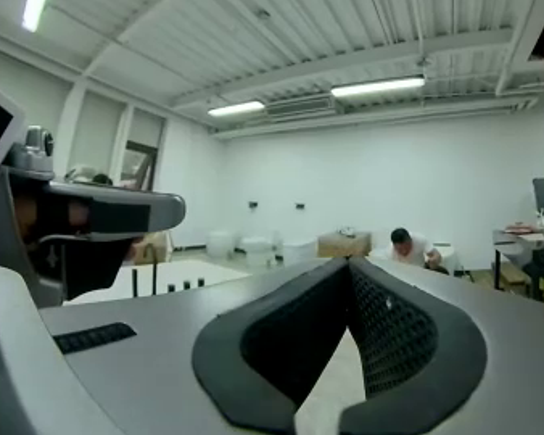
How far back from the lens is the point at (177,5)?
About 184 centimeters.
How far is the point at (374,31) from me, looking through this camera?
About 180 centimeters.
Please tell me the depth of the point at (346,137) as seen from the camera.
About 380 centimeters.
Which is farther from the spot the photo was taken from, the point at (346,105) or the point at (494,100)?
The point at (346,105).
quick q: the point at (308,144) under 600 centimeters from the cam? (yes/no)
Yes.
